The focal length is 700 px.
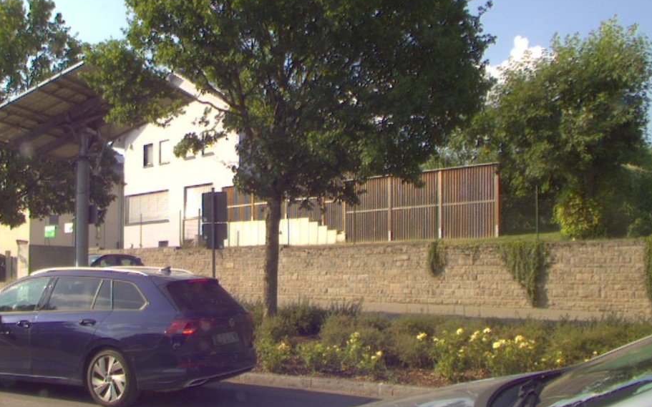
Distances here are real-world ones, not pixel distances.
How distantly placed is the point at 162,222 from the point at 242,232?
905 cm

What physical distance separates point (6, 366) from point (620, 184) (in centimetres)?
2326

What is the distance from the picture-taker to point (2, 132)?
46.2ft

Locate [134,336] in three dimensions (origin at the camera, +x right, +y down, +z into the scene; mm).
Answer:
(-1953, 1305, 6939)

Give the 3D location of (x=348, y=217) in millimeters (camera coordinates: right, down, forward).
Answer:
(814, 583, 29532)

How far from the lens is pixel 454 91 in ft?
32.5

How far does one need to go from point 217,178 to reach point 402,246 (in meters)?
15.4

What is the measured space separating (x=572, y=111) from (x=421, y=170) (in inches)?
523

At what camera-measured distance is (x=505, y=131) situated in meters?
22.0

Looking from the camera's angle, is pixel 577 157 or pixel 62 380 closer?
pixel 62 380

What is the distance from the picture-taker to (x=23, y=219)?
18.5m

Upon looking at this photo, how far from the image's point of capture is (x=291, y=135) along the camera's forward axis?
12.9m

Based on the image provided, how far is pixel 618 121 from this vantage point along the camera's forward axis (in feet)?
68.5

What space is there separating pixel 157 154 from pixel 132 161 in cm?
248

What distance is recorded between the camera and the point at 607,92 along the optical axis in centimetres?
2346

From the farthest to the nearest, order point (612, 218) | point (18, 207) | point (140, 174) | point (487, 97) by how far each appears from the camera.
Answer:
point (140, 174) > point (612, 218) > point (18, 207) > point (487, 97)

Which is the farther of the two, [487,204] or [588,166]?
[487,204]

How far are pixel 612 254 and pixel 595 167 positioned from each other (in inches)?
137

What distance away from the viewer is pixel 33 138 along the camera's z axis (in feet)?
47.7

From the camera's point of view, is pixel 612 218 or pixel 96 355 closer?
pixel 96 355

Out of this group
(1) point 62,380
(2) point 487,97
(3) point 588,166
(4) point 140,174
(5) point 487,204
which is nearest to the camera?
(1) point 62,380

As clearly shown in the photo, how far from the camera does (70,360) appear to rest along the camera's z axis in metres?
7.18

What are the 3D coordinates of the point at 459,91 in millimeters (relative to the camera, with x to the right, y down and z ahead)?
(1673, -1385, 9865)
